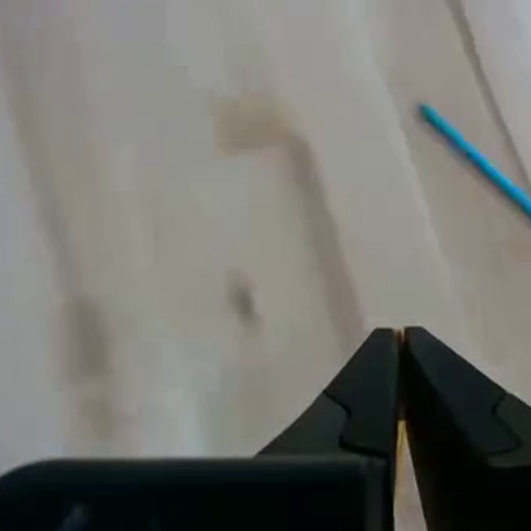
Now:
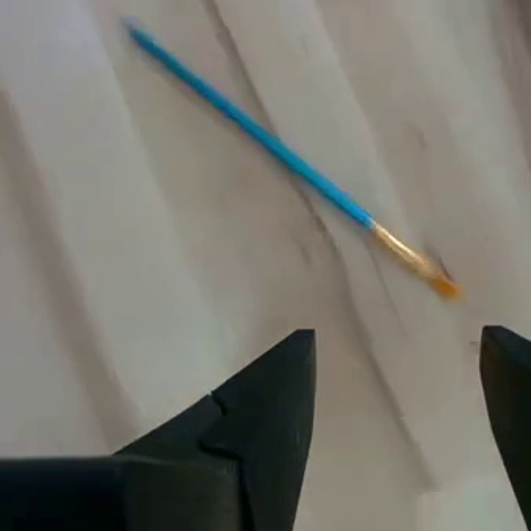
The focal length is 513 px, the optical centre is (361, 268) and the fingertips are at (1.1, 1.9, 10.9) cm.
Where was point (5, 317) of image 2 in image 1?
[298, 347]
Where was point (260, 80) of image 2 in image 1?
[530, 163]
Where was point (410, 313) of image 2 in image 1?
out of view
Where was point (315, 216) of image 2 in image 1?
out of view
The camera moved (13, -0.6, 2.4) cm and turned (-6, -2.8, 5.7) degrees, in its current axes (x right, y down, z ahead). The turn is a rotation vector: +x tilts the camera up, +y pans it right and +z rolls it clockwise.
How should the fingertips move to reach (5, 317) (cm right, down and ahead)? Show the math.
Match in image 1: (298, 347)
Lens distortion: small
Corrected for the turn = (298, 347) rotated by (6, 2.8, -5.7) degrees = (329, 297)
Disparity in x = 329 − 5 = 324 px
Pixels from centre = 329 − 361 = -32 px
Depth = (focal length × move right − pixels from centre × move ahead) ÷ disparity = (513 × 13 − (-32) × 2.4) ÷ 324 = (6669 − (-76.8)) ÷ 324 = 6745.8 ÷ 324 = 20.8 cm
Right of the camera ≈ -14.6 cm
Down from the camera ≈ 2.0 cm
From the fingertips = (right, down, depth) − fingertips = (-14.6, 2.0, 20.8) − (1.1, 1.9, 10.9) = (-15.7, 0.1, 9.9) cm
Between the fingers? no
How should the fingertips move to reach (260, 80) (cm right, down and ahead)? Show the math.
Match in image 1: (530, 163)
Lens distortion: small
Corrected for the turn = (530, 163) rotated by (6, 2.8, -5.7) degrees = (549, 85)
Disparity in x = 549 − 260 = 289 px
Pixels from centre = 549 − 361 = 188 px
Depth = (focal length × move right − pixels from centre × move ahead) ÷ disparity = (513 × 13 − 188 × 2.4) ÷ 289 = (6669 − 451.2) ÷ 289 = 6217.8 ÷ 289 = 21.5 cm
Right of the camera = (x − centre x) × depth ÷ focal length = (260 − 361) × 21.5 ÷ 513 = -4.2 cm
Down from the camera = (y − centre y) × depth ÷ focal length = (80 − 268) × 21.5 ÷ 513 = -7.9 cm
From the fingertips = (right, down, depth) − fingertips = (-4.2, -7.9, 21.5) − (1.1, 1.9, 10.9) = (-5.3, -9.8, 10.6) cm
Between the fingers? no
